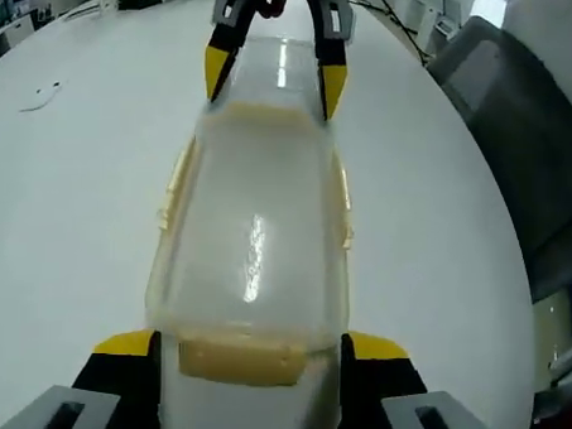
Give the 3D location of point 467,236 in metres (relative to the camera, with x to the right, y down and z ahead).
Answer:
(0.159, 0.019, 0.192)

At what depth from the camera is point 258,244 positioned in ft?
0.525

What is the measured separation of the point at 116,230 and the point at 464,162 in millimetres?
338

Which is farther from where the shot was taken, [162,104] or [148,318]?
[162,104]

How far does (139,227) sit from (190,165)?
6.0 centimetres

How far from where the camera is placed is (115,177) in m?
0.170

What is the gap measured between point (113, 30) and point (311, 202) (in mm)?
539

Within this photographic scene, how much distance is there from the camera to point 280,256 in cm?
15.8

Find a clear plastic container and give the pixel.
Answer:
[250,240]

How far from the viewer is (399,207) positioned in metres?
0.195

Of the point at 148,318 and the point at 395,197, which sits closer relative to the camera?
the point at 148,318

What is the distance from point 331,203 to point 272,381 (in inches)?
4.75

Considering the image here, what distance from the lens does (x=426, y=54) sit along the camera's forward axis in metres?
2.868

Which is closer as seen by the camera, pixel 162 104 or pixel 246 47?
pixel 162 104

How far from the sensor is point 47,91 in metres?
0.229

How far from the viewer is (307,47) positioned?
34.5 centimetres

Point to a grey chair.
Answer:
[509, 90]

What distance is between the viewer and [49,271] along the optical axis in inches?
4.80

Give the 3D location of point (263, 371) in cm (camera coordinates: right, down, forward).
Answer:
(-0.9, 7.8, 11.7)

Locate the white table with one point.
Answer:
(17, 227)
